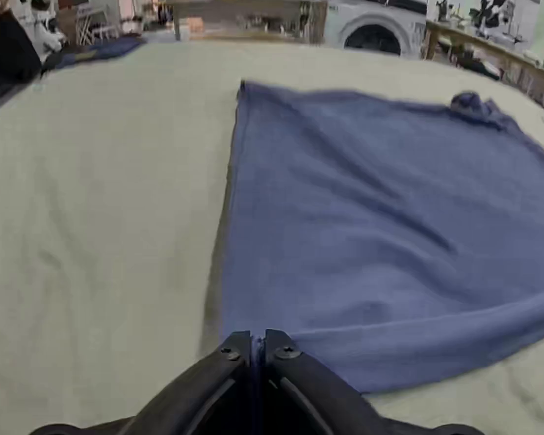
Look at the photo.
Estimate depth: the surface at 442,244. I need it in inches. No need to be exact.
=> 8 inches, roughly.
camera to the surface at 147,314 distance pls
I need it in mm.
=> Close to 167 millimetres.
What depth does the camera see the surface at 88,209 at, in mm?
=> Roughly 228 millimetres.
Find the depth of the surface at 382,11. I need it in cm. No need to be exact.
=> I'd say 115 centimetres.
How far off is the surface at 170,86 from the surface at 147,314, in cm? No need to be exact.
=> Best guess: 44 centimetres.
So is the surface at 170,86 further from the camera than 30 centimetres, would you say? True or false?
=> true
